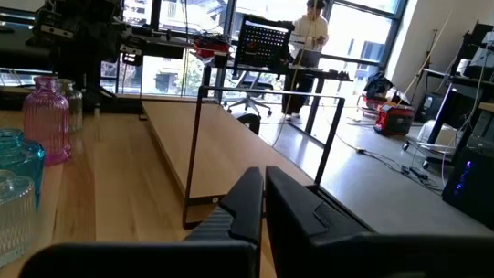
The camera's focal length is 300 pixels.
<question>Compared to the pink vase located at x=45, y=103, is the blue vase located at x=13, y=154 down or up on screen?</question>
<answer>down</answer>
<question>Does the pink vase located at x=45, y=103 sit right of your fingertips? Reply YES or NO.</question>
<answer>NO</answer>
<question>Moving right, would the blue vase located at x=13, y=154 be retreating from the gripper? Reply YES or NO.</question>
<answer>NO</answer>
